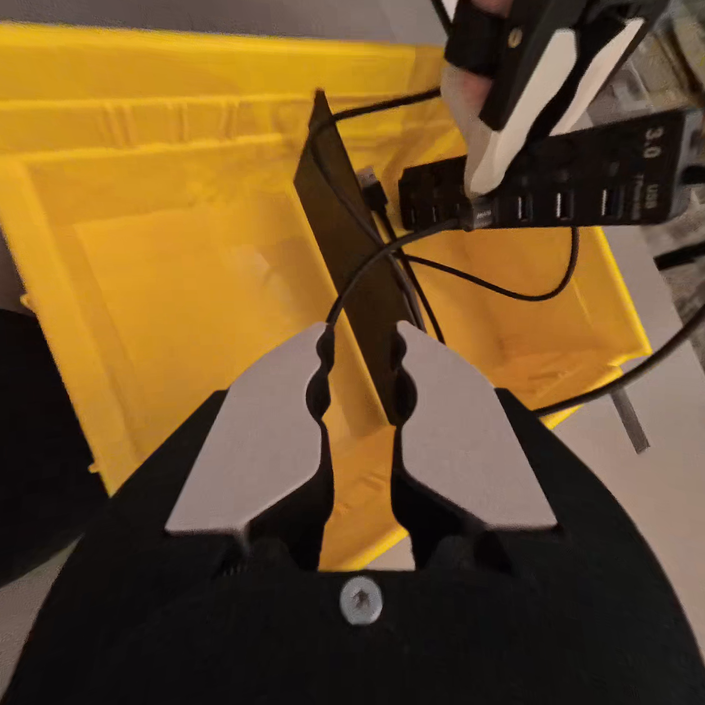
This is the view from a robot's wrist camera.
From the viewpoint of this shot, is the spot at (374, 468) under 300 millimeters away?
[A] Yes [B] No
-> [A] Yes
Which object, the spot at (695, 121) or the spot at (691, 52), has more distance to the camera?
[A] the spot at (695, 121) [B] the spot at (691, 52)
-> [B] the spot at (691, 52)
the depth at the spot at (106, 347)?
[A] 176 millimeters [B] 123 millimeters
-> [A] 176 millimeters
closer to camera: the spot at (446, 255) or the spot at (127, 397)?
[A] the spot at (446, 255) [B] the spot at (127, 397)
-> [B] the spot at (127, 397)
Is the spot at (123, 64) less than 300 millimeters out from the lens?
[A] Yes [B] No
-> [A] Yes
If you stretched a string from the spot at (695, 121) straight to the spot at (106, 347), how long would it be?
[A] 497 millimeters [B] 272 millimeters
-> [B] 272 millimeters
